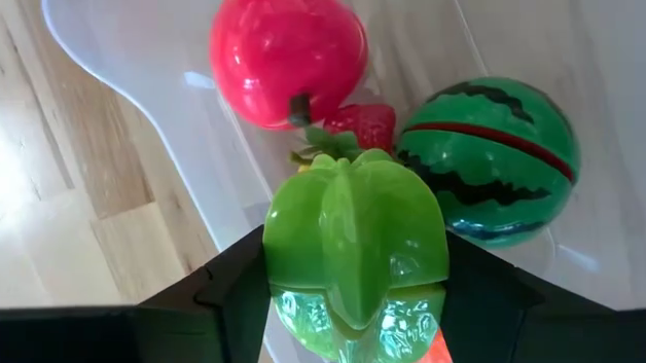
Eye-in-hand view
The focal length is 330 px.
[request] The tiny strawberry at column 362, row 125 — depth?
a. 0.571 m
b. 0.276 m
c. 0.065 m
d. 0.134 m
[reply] d.
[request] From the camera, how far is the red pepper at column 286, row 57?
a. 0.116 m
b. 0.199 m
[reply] a.
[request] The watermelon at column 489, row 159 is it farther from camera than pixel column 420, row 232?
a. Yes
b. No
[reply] a.
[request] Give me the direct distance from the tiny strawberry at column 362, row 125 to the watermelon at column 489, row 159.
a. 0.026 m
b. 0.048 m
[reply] b.
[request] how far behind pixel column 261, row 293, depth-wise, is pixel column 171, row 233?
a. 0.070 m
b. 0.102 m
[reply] b.
